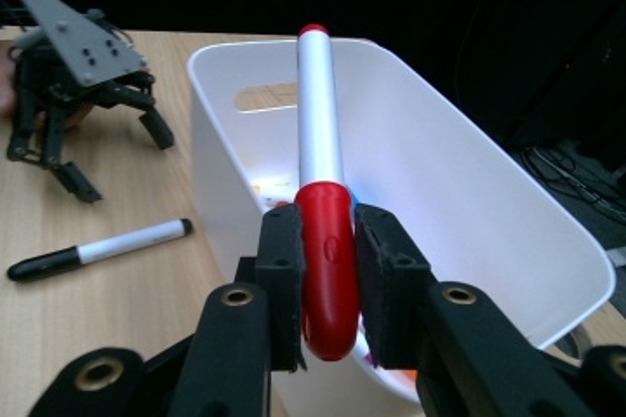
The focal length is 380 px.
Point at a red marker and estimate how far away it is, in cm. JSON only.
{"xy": [329, 303], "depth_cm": 8.6}
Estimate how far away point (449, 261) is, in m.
0.320
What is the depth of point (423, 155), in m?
0.319
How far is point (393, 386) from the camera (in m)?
0.139
